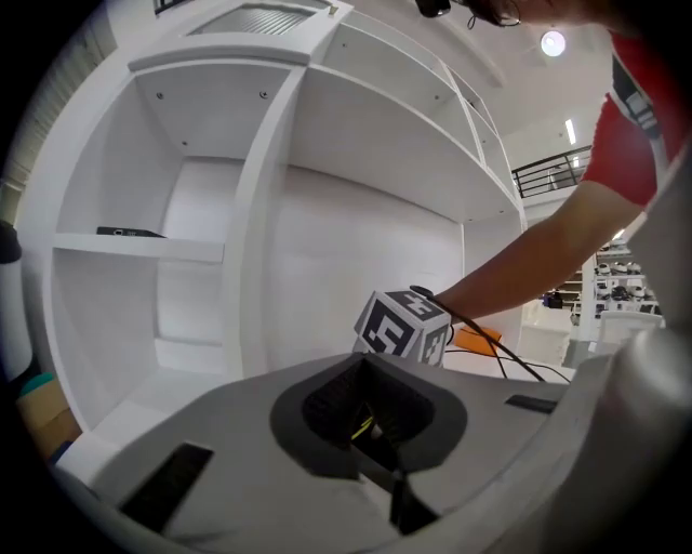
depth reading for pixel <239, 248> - 0.098m.
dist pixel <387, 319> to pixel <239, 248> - 0.140m.
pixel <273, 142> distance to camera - 0.118m.
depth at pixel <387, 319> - 0.154m.
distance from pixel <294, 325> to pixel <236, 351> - 0.249m.
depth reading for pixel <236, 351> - 0.094m.
